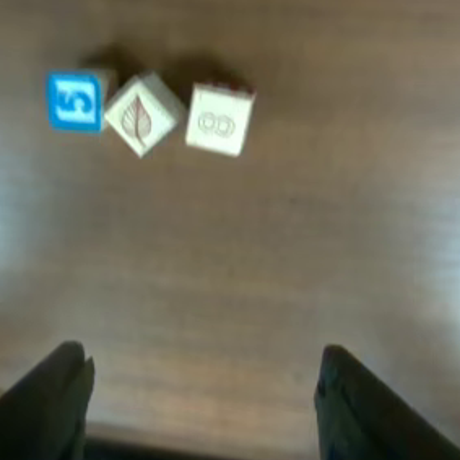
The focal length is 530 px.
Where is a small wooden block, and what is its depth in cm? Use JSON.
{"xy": [145, 112], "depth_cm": 29.6}
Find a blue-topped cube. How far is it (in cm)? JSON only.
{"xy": [77, 88], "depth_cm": 30.1}
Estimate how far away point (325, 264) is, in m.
0.335
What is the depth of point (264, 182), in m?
0.327
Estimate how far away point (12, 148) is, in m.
0.353
